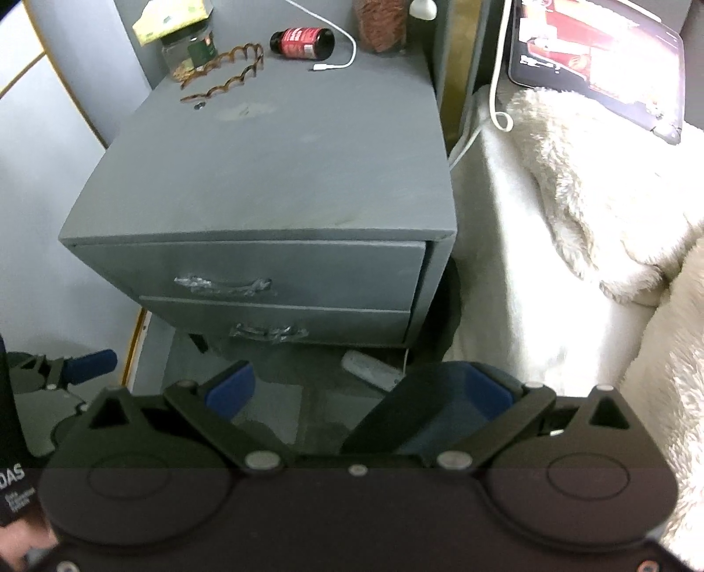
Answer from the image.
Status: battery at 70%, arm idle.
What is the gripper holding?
Nothing

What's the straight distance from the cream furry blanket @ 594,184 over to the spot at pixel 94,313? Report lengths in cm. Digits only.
84

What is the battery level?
70%

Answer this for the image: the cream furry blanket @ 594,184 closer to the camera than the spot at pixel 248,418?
Yep

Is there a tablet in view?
Yes, there is a tablet with its screen on.

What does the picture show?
A robot gripper is in front of a grey bedside cabinet with small items on top, next to a bed with fluffy cream bedding and a tablet.

